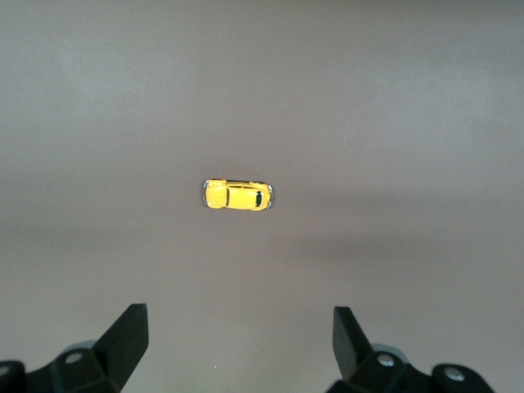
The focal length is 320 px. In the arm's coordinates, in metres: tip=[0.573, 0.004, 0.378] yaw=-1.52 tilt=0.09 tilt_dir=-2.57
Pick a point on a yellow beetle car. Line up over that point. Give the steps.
Yellow beetle car: at (233, 194)
Going straight down, the gripper lands at: (244, 193)
Offset right in the picture ≈ -0.018 m
Offset up in the picture ≈ 0.000 m
Picture right, in the arm's axes = (cos(yaw), sin(yaw)) = (cos(-1.52), sin(-1.52)) = (0.051, -0.999)
Picture up, in the arm's axes = (-sin(yaw), cos(yaw)) = (0.999, 0.051)
Move = offset right * picture right + offset up * picture up = -0.018 * (0.051, -0.999) + 0.000 * (0.999, 0.051) = (-0.001, 0.018) m
Target = tip + move = (0.573, 0.004) + (-0.001, 0.018) = (0.572, 0.022) m
Length of the move = sqrt((-0.001)^2 + 0.018^2) = 0.018 m
Lined up before the move (within 0.02 m)? 0.018 < 0.02, so yes
